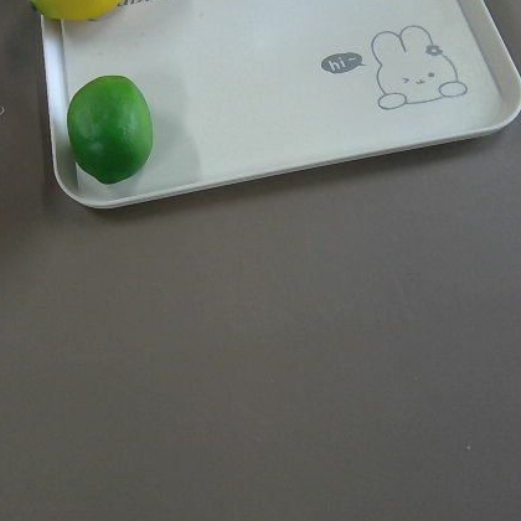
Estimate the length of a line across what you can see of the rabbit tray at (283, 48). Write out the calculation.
Physical size ~ 30.9 cm
Opposite edges: (47, 86), (483, 2)
Size in pixels = sqrt((483 - 47)**2 + (86 - 2)**2) = 444 px
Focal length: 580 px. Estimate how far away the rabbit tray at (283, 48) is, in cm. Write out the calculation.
Distance from the camera = focal length * physical size / size in pixels = 580 * 30.9 / 444 = 40.4 cm
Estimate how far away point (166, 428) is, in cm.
32.0
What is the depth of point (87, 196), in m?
0.373
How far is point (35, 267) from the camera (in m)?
0.361
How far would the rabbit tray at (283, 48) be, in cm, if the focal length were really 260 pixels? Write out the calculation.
Distance from the camera = focal length * physical size / size in pixels = 260 * 30.9 / 444 = 18.1 cm
